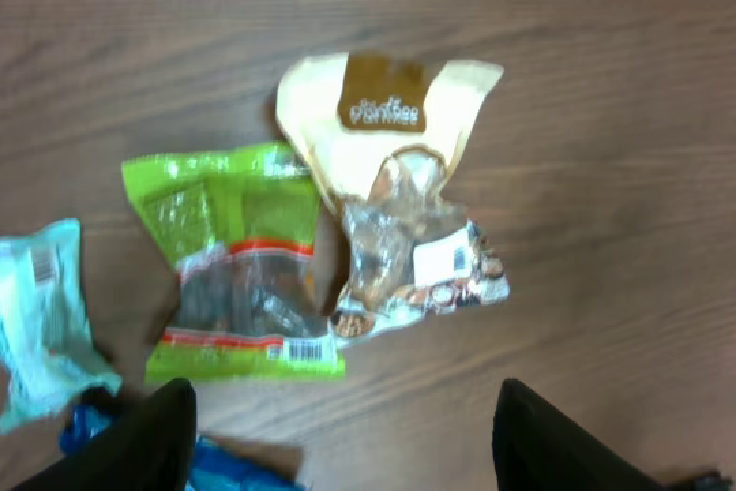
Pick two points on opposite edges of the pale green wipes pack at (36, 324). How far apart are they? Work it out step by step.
Actual span ≈ 11.8 cm
Opposite edges: (4, 238), (66, 404)
Span in pixels = √((66 - 4)² + (404 - 238)²) = 177 px
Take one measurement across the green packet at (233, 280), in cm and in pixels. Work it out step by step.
Actual span ≈ 15.7 cm
Opposite edges: (219, 151), (245, 375)
Span in pixels = √((245 - 219)² + (375 - 151)²) = 226 px
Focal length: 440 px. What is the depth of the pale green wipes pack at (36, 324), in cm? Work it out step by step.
Distance from the camera = focal length · actual span / span in pixels = 440 · 11.8 / 177 = 29.3 cm
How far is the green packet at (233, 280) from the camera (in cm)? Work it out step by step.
Distance from the camera = focal length · actual span / span in pixels = 440 · 15.7 / 226 = 30.6 cm
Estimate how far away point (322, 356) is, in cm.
31.1
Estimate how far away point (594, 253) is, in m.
0.424
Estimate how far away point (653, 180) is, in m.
0.428
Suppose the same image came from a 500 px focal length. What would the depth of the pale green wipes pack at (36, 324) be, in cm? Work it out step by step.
Distance from the camera = focal length · actual span / span in pixels = 500 · 11.8 / 177 = 33.3 cm
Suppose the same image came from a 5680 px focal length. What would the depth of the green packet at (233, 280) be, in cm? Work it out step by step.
Distance from the camera = focal length · actual span / span in pixels = 5680 · 15.7 / 226 = 394.6 cm
